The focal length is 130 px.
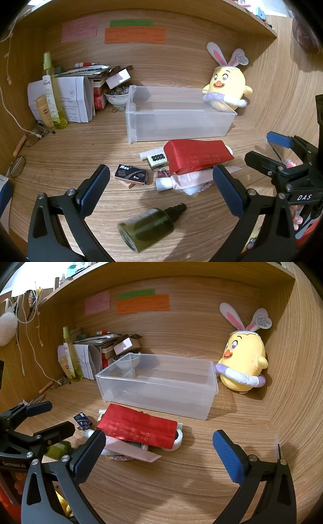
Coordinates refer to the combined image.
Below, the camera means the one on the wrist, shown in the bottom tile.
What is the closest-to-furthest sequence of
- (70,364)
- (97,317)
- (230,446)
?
(230,446)
(70,364)
(97,317)

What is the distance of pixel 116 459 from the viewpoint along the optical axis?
0.174 metres

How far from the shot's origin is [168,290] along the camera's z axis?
32.3 cm

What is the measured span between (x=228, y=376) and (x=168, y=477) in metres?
0.250

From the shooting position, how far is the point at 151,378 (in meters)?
0.400

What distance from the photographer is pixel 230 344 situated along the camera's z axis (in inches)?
11.53

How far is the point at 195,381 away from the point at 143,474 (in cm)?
29.3

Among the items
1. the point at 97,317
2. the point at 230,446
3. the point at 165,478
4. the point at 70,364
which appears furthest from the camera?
the point at 97,317

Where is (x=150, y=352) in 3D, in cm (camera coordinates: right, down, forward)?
(-4.4, -15.7, 47.2)

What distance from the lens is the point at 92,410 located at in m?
0.278

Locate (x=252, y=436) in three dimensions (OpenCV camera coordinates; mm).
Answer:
(186, 88, 197)

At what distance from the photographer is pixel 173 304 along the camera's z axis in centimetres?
34.9

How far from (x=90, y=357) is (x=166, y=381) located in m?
0.264

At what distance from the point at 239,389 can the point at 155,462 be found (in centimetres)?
27.2

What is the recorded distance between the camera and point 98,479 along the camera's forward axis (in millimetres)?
143

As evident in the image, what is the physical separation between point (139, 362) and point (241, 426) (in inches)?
13.36

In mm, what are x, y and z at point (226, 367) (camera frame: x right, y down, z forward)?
(160, -64, 276)

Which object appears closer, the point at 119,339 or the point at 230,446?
the point at 230,446

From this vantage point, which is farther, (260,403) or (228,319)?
(228,319)

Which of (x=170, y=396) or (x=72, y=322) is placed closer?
(x=170, y=396)

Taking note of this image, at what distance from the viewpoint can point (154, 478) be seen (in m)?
0.153

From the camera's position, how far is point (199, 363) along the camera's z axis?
0.337 meters

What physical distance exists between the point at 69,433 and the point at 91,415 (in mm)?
162
